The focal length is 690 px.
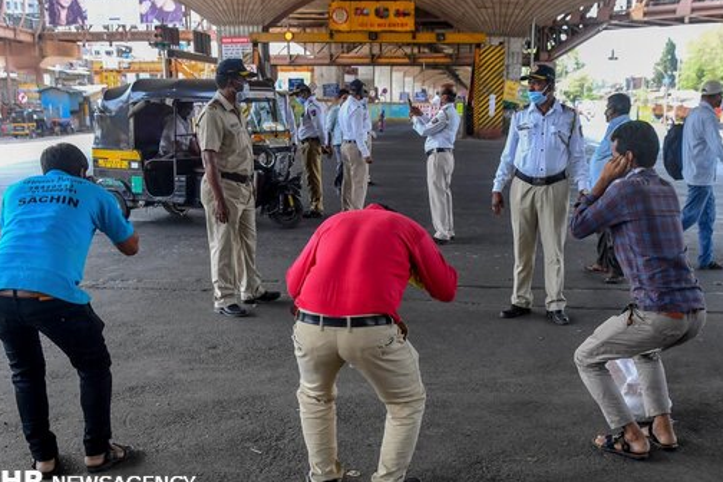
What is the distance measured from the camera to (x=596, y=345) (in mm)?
3546

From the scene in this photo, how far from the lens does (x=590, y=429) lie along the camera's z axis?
12.8ft

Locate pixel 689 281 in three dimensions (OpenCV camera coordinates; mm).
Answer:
(1628, 203, 3415)

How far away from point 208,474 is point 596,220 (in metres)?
2.31

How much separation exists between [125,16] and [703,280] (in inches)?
1686

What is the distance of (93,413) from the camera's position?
3.39 m

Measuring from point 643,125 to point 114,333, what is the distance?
423 cm

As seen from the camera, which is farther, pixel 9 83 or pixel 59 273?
pixel 9 83

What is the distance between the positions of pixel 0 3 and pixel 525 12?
103ft

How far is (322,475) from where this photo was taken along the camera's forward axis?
3160 mm

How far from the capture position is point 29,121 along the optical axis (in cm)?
3836

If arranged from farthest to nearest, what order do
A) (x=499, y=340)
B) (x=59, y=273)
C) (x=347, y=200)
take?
(x=347, y=200) > (x=499, y=340) > (x=59, y=273)

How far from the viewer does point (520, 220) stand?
19.2 ft

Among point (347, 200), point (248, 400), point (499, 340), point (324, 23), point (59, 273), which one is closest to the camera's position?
point (59, 273)

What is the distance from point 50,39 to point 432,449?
48.1 metres

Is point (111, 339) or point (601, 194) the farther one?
point (111, 339)

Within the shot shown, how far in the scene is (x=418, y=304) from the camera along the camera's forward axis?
6.36 meters

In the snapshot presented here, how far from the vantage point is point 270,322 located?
5.88 metres

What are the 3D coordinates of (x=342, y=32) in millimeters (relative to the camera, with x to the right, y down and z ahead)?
(-712, -7720, 25811)

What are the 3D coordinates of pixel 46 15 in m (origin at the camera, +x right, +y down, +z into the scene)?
(-20.11, -14.42, 44.84)

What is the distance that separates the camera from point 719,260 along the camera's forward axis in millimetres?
8139

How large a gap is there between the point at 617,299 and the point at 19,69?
4895cm

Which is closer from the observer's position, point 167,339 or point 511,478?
point 511,478
